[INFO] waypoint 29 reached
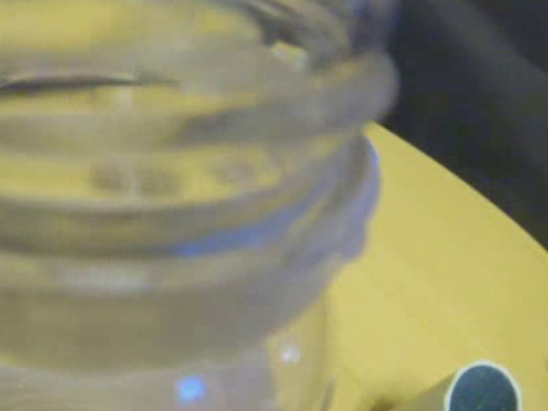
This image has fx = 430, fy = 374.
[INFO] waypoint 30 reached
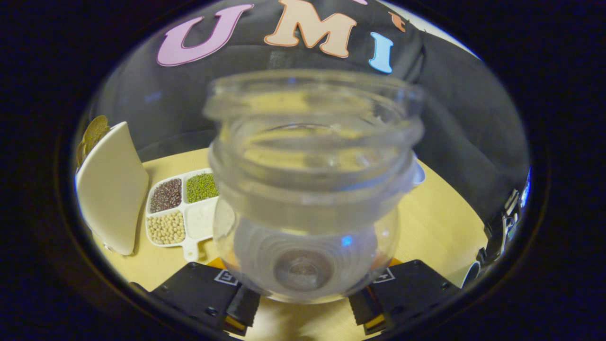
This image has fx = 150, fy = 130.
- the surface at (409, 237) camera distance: 0.191 meters
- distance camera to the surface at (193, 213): 0.149 meters
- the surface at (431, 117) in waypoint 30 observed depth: 0.646 meters
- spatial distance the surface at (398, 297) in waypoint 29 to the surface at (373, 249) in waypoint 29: 0.063 meters
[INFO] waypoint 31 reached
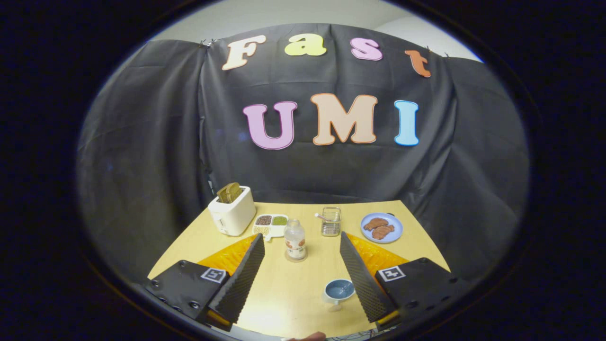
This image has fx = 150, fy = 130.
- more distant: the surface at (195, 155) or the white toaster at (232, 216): the surface at (195, 155)
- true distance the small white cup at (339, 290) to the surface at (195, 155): 1.075 meters
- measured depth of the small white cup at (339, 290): 0.288 meters
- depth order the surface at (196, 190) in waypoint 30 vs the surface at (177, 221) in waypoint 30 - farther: the surface at (196, 190) in waypoint 30
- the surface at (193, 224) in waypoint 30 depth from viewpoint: 0.139 meters
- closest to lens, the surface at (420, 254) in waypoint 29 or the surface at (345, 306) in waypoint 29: the surface at (345, 306) in waypoint 29
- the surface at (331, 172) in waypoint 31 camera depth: 0.857 meters
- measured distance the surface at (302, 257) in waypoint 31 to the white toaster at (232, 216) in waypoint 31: 0.302 meters
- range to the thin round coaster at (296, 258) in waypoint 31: 0.440 meters
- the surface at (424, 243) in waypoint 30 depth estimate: 0.180 meters
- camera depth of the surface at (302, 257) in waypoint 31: 0.448 meters
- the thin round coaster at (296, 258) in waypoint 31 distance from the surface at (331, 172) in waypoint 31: 0.560 meters
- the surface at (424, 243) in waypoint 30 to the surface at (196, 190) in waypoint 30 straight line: 0.372 meters
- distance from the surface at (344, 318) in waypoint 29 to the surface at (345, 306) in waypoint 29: 0.013 meters
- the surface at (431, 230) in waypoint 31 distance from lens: 0.832 meters
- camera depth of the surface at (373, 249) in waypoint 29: 0.416 meters
